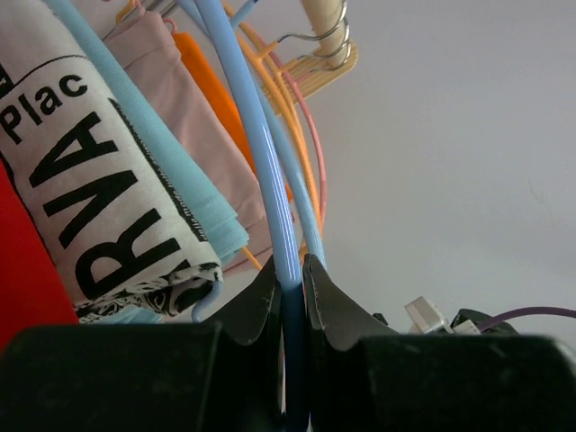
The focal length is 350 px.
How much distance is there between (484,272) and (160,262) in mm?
647

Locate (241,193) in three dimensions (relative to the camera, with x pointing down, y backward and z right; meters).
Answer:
(-0.024, -0.375, -0.054)

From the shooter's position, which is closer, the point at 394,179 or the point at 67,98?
the point at 67,98

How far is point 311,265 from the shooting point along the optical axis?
0.12 metres

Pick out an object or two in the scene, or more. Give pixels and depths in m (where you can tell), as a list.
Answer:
- light blue hanger rod [270,179]
- red cloth [27,278]
- printed trousers [99,179]: 0.189 m

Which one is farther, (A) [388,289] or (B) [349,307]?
(A) [388,289]

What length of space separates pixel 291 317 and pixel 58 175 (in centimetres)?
16.7

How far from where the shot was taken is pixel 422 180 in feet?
2.04

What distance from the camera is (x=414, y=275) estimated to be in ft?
2.21

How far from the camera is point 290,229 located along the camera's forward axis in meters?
0.11

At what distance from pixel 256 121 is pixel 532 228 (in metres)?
0.68

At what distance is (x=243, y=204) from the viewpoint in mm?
375

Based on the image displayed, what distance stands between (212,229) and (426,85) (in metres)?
0.47

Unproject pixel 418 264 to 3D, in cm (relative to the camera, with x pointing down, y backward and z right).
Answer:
(9.0, -66.6, 24.0)

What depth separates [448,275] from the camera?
26.19 inches

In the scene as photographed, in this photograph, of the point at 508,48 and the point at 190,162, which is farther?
the point at 508,48

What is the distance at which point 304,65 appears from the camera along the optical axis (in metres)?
0.47

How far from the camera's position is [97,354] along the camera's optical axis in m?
0.03
